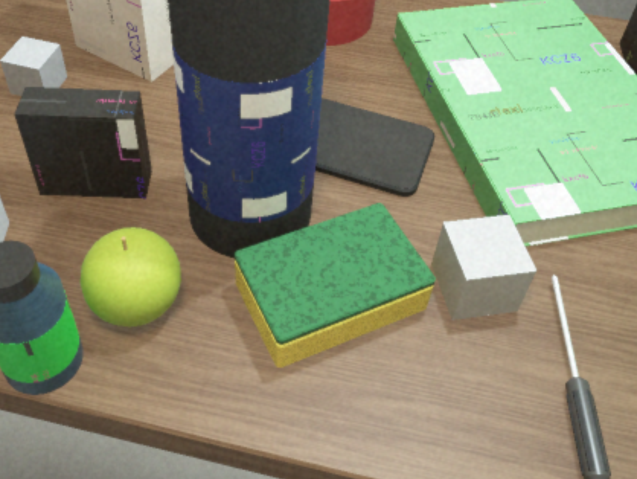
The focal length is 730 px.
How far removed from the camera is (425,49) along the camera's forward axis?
61.0 cm

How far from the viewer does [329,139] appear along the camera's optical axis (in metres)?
0.565

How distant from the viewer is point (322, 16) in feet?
1.224

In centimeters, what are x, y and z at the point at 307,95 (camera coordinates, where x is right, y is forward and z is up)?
(-0.6, 40.5, 8.1)

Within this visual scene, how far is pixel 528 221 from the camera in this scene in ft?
1.634

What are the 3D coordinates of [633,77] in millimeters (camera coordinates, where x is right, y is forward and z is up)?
(261, 603, 135)

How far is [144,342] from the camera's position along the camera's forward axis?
455 millimetres

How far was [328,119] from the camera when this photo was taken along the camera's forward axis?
0.579m

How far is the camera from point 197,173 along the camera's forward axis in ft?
1.473

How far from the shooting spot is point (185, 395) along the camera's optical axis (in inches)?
17.13

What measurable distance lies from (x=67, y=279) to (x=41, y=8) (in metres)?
0.320

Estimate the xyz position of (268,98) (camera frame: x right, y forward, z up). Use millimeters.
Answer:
(-27, 388, 76)

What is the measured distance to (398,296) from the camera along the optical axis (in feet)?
1.475
